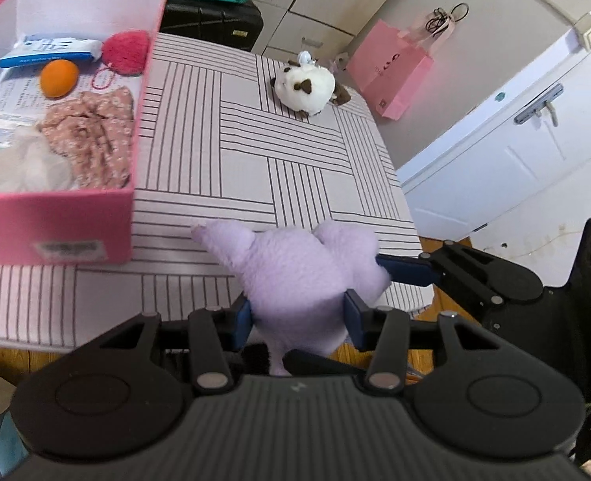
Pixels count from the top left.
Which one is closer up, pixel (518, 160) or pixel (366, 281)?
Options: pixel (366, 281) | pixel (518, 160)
pixel (366, 281)
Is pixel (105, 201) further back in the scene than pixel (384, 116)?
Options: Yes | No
No
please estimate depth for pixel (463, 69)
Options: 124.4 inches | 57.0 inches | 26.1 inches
26.1 inches
